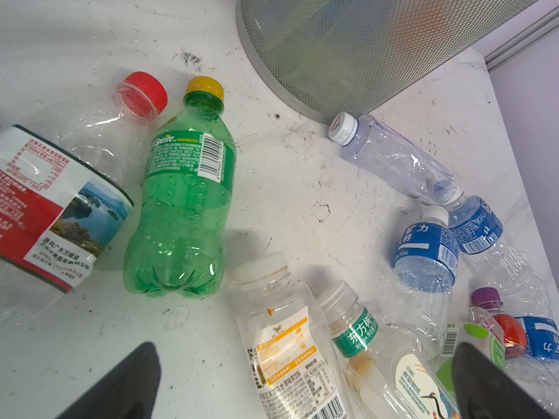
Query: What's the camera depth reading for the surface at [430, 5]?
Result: 20.6cm
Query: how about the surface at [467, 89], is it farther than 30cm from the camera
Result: yes
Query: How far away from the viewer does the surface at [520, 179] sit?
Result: 60.9cm
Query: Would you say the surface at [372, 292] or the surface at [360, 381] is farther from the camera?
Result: the surface at [372, 292]
